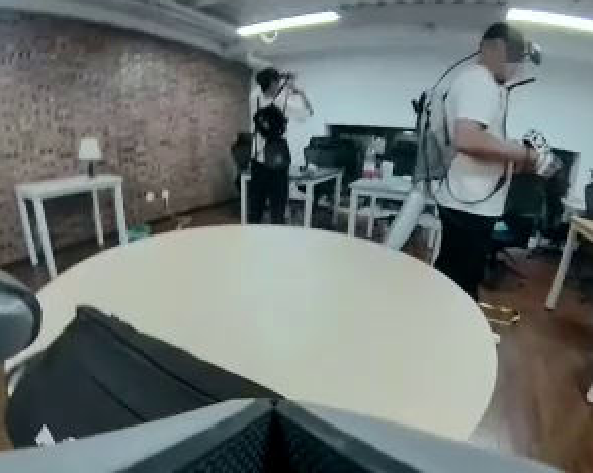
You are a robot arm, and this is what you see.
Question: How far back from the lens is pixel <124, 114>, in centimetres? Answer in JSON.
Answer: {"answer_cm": 292.2}

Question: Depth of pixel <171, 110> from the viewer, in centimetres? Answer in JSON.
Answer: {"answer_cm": 347.6}

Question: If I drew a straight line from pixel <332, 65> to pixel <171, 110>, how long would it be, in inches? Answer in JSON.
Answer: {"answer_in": 94.1}

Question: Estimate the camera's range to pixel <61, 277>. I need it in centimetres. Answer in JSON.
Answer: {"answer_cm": 63.2}

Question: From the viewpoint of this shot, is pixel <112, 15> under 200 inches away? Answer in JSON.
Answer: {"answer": true}

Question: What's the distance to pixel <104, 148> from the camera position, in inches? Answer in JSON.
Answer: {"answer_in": 110.2}

